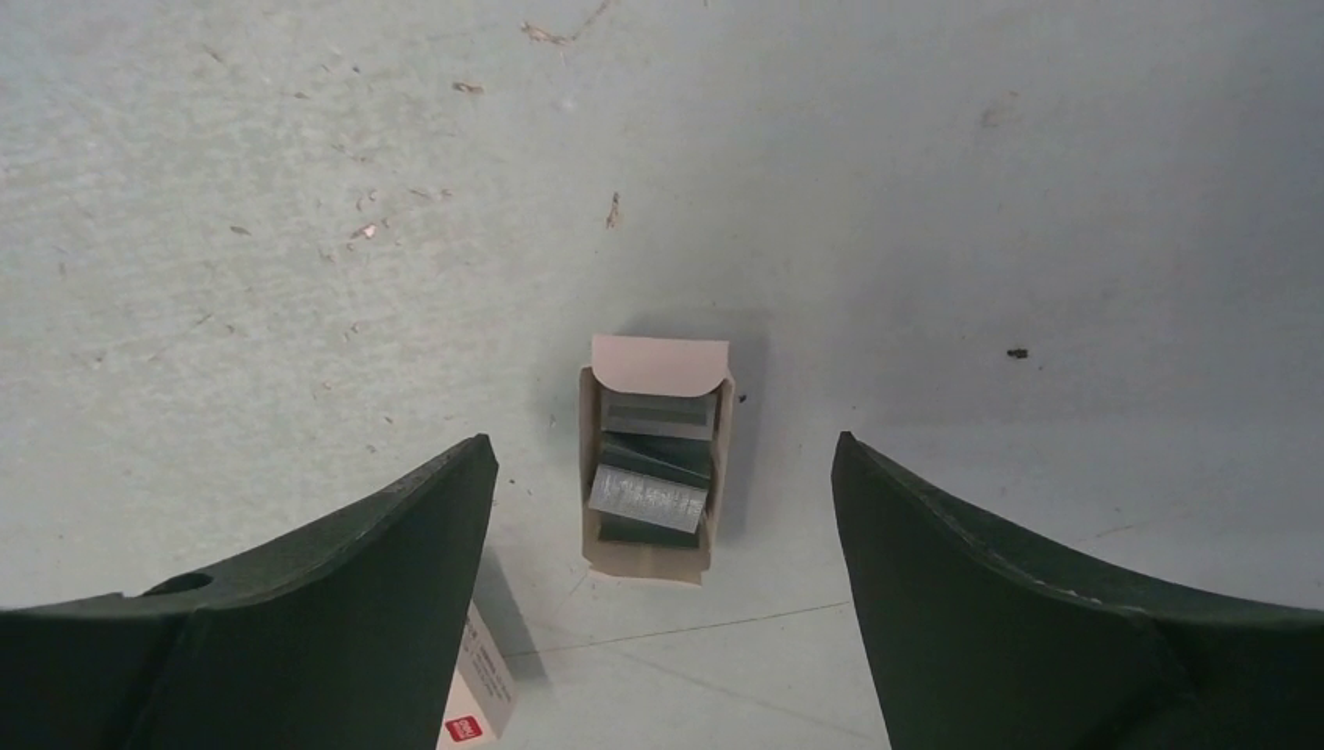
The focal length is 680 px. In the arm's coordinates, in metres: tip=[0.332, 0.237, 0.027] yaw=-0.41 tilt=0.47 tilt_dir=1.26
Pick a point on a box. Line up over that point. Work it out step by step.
Box: pixel (678, 367)
Going straight down, the gripper lands at: (661, 440)
Offset right in the picture ≈ 0.004 m
Offset up in the picture ≈ 0.020 m
Picture right, in the arm's axes = (cos(yaw), sin(yaw)) = (cos(-0.41), sin(-0.41)) = (0.917, -0.399)
Picture up, in the arm's axes = (-sin(yaw), cos(yaw)) = (0.399, 0.917)
Move = offset right × picture right + offset up × picture up = 0.004 × (0.917, -0.399) + 0.020 × (0.399, 0.917) = (0.012, 0.017) m
Target = tip + move = (0.332, 0.237) + (0.012, 0.017) = (0.344, 0.254) m
Distance to move = √(0.012² + 0.017²) = 0.021 m
Lined up already (within 0.02 m)? 0.021 ≥ 0.02, so no
